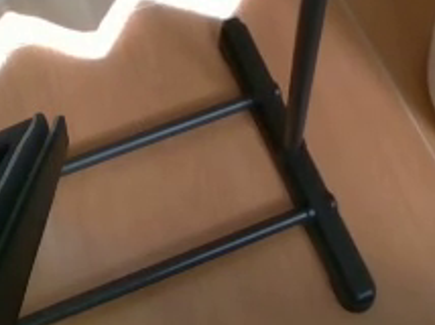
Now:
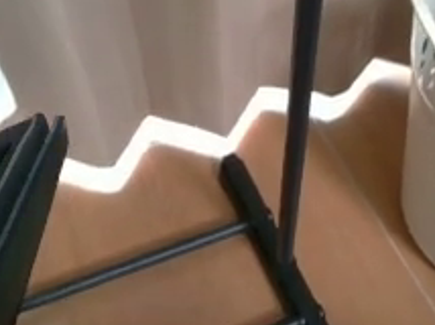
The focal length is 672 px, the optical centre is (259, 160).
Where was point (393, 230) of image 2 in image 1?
[415, 107]
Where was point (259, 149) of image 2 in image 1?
[263, 8]
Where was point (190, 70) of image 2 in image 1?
out of view
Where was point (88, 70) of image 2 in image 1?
out of view
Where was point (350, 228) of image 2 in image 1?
[368, 105]
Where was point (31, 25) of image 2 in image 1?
out of view
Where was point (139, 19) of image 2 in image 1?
out of view
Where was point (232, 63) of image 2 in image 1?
out of view
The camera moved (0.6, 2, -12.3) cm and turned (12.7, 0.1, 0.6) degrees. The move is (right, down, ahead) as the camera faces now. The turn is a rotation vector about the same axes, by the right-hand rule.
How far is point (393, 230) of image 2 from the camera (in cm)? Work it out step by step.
Same point in image 1: (415, 107)
Lens distortion: small
With the camera's turn undone = (415, 107) rotated by (-12.7, -0.1, -0.6) degrees = (415, 255)
Parallax in y = 255 − 230 = 25 px
Pixels from centre = 255 − 160 = 95 px
Depth = (focal length × move down − pixels from centre × move ahead) / parallax = (672 × 2 − 95 × (-12.3)) / 25 = (1344 − (-1168.5)) / 25 = 2512.5 / 25 = 100.5 cm
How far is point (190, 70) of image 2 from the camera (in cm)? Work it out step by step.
Same point in image 1: out of view, so can't triangulate
Estimated depth ≈ 95.2 cm
